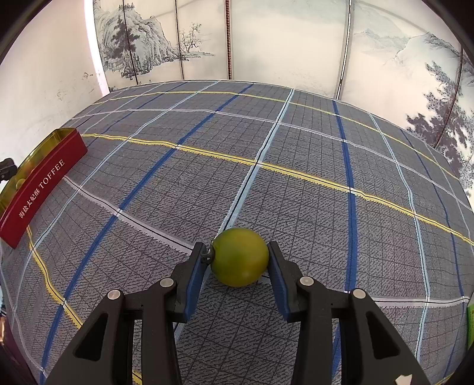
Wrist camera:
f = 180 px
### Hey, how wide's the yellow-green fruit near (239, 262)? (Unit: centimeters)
3.1 cm.

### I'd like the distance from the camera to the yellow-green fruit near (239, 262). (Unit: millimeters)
95 mm.

